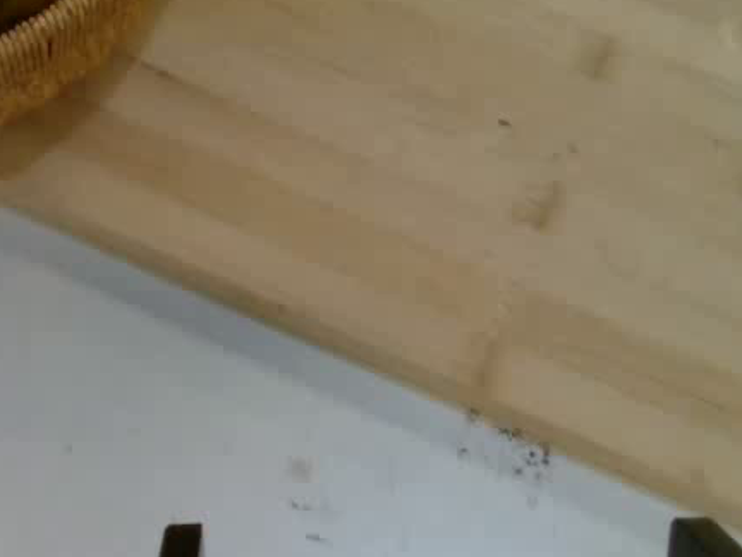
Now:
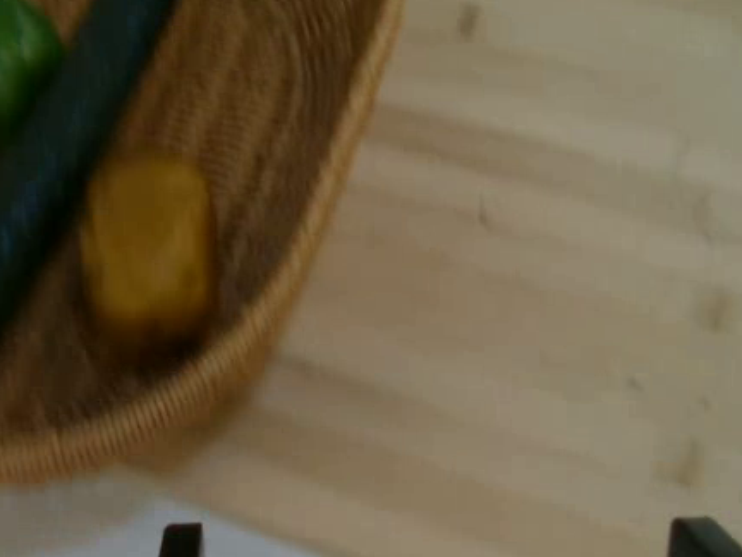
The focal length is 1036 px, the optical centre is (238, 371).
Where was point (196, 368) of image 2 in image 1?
[27, 19]
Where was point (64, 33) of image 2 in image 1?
out of view
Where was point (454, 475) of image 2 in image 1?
[309, 201]
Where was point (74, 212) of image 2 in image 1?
out of view
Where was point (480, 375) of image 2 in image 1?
[349, 103]
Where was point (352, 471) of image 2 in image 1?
[205, 189]
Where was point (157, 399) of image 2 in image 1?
out of view
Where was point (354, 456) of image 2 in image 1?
[208, 174]
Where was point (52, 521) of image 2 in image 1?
out of view
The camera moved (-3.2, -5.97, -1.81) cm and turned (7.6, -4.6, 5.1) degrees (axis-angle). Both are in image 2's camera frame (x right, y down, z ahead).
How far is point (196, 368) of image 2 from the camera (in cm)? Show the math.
Same point in image 1: (27, 19)
Lens distortion: small
With the camera's turn undone = (27, 19) rotated by (-7.6, 4.6, -5.1) degrees = (95, 185)
Shift in y = 185 - 368 = -183 px
Pixels from centre = 185 - 371 = -186 px
Depth = (focal length * move down - pixels from centre * move ahead) / shift = (1036 * (-5.97) - (-186) * (-1.81)) / (-183) = (-6184.92 - 336.66) / (-183) = -6521.58 / (-183) = 35.6 cm
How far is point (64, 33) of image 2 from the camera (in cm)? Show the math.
Same point in image 1: out of view, so can't triangulate
Depth ~ 54.1 cm
